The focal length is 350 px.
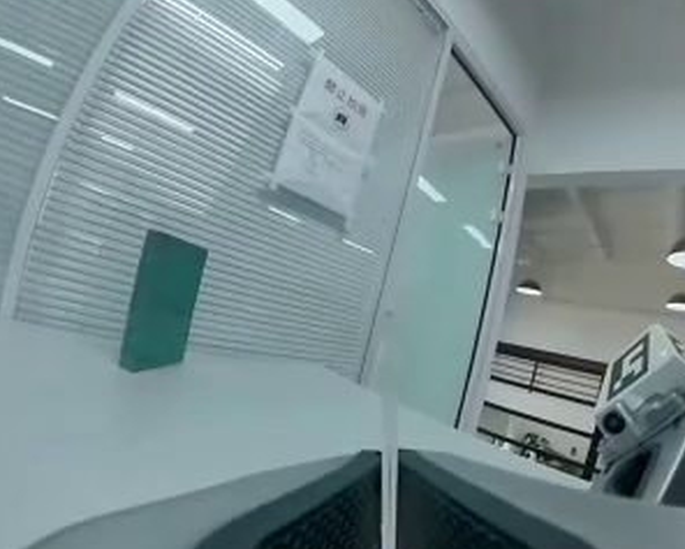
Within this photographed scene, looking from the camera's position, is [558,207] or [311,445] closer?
[311,445]

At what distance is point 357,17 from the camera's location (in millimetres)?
1150

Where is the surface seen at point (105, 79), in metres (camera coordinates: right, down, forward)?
(-0.575, -0.457, 0.710)

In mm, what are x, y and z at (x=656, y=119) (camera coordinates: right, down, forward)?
(2021, -1054, 1647)

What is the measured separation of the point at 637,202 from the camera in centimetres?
360.1

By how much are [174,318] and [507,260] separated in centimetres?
192.7

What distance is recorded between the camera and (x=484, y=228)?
196.3 centimetres

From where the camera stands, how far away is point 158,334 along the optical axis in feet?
2.15

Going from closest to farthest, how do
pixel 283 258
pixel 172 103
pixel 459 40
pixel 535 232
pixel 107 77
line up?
pixel 107 77, pixel 172 103, pixel 283 258, pixel 459 40, pixel 535 232

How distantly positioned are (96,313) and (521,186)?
7.594 feet

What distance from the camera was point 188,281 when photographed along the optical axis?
2.382ft

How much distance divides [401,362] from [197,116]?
1.26 metres

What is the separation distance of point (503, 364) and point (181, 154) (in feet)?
7.71

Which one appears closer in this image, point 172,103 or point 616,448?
point 616,448

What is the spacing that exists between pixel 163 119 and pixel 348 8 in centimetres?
80.8

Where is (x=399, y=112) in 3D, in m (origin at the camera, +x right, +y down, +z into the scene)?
(0.216, -0.658, 1.327)

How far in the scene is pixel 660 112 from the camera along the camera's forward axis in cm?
163.3

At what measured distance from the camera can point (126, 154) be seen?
2.522 ft

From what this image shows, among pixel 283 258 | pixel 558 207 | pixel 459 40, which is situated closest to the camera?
pixel 283 258

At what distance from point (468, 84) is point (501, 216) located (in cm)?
82.5

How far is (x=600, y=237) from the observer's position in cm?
439.8

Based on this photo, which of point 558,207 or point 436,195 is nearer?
point 436,195

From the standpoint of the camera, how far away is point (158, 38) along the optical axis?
0.77 metres
